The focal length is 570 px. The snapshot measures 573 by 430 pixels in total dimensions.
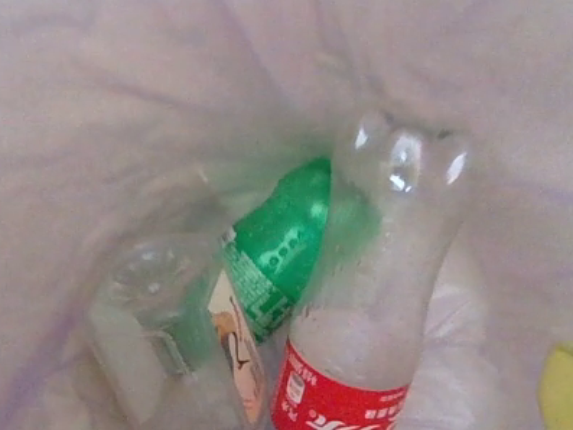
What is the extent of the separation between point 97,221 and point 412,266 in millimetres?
140

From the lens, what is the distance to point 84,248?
246 millimetres

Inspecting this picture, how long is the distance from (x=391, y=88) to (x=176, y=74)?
91 millimetres

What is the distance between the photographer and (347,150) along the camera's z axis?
0.259m

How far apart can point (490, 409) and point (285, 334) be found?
13.0 cm

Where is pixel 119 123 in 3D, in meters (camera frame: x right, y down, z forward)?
(-0.063, -0.034, 0.207)

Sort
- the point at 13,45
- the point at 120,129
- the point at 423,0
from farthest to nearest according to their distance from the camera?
the point at 120,129 > the point at 423,0 > the point at 13,45

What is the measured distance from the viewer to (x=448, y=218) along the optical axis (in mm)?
254

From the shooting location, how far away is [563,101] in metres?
0.199

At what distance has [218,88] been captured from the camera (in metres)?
0.224

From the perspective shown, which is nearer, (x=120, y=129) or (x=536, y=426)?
(x=120, y=129)

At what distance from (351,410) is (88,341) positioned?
12.3cm

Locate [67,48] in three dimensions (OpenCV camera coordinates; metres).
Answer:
(-0.062, -0.047, 0.153)

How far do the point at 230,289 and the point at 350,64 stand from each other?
11.4 cm

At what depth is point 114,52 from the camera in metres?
0.170

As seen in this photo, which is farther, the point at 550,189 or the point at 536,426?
the point at 536,426

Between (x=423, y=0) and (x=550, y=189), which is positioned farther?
(x=550, y=189)

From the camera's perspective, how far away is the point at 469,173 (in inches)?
9.87

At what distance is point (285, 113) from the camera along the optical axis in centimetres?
26.1

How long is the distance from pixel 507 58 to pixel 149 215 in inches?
7.20

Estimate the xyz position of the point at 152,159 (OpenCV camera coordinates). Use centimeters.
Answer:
(-6.1, -2.5, 25.2)

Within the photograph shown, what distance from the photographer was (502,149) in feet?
0.798

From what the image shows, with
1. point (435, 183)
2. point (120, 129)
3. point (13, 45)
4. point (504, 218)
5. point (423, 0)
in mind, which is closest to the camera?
point (13, 45)
